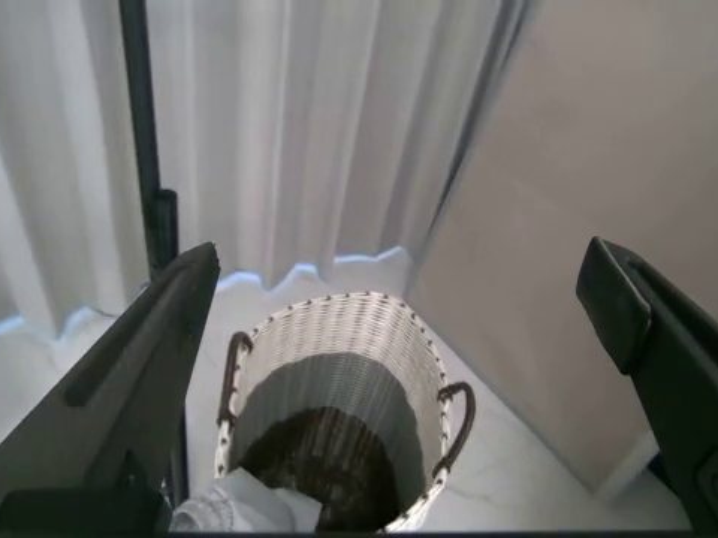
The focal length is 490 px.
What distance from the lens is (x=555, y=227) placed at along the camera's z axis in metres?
1.204

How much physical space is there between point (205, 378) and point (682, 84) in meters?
1.245

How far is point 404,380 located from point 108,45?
0.889 metres

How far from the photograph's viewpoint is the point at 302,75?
1191mm

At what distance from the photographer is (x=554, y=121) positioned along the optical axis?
3.803 ft

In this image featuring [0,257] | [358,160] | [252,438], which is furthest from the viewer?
[358,160]

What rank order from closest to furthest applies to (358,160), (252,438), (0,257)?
(252,438) → (0,257) → (358,160)

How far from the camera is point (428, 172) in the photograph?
159.6 cm

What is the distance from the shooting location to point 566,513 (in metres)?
1.140

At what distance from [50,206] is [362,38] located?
839 millimetres

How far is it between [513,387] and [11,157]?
134.5cm

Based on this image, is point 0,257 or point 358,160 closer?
point 0,257

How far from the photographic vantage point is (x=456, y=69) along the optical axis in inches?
54.29

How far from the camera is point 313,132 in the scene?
131.7 centimetres

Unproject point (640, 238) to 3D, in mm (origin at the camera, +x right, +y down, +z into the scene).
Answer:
(613, -67, 1034)

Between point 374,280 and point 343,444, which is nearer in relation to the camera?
point 343,444

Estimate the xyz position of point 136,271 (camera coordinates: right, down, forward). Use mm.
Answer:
(-601, 6, 1296)

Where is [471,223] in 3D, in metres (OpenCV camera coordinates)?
(0.337, -0.136, 1.440)

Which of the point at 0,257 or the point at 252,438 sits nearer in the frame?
the point at 252,438

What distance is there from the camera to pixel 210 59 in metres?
1.070

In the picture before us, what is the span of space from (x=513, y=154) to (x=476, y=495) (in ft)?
2.836

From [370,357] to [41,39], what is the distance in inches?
34.68

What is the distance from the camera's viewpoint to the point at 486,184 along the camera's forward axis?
4.492 feet
